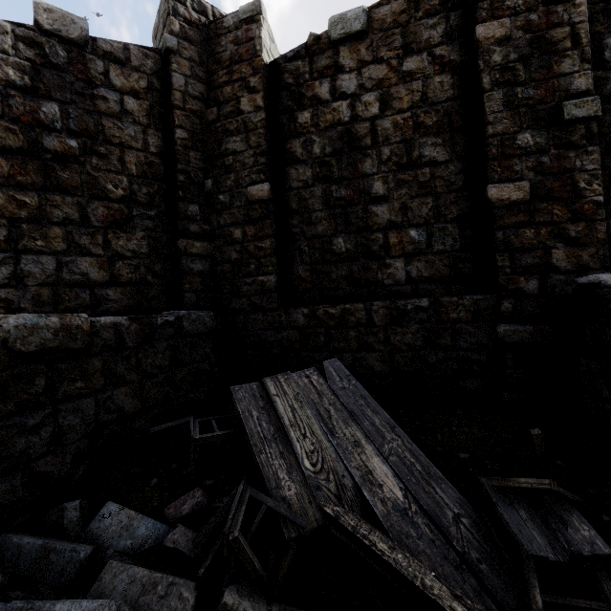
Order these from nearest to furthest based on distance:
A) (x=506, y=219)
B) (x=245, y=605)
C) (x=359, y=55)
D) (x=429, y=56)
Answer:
1. (x=245, y=605)
2. (x=506, y=219)
3. (x=429, y=56)
4. (x=359, y=55)

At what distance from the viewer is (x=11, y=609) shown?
1.68 metres

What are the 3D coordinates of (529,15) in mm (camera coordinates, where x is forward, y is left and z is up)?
(4261, -3111, 4022)

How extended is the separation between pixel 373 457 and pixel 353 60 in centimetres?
620

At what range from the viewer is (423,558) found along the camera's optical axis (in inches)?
86.8

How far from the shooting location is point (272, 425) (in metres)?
3.27

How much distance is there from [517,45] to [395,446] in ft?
18.3

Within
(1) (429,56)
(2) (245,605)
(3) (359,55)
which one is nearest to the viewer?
(2) (245,605)

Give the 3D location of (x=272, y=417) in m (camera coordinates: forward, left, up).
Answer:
(3.37, 0.36, -1.23)

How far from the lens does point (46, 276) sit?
4.58 meters

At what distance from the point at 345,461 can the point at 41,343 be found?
118 inches

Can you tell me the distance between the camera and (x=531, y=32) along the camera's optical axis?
13.9 feet

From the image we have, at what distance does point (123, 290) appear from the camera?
5193mm

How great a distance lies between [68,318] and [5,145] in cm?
336

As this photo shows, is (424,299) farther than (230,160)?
No

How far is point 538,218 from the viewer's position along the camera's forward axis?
13.9 ft

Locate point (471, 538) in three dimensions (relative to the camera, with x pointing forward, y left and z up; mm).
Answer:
(2322, -1265, -1773)

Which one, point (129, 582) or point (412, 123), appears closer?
point (129, 582)

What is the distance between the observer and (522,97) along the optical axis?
428 cm

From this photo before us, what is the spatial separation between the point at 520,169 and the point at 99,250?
650 cm

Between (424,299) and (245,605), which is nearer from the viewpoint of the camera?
(245,605)

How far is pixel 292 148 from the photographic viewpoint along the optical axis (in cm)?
566

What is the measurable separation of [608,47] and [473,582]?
262 inches
